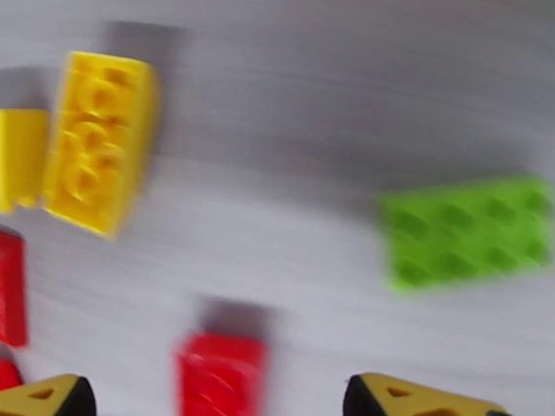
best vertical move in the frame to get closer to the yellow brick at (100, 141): up
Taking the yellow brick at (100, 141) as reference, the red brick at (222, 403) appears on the right side in the photo.
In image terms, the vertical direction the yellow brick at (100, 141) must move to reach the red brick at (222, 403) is down.
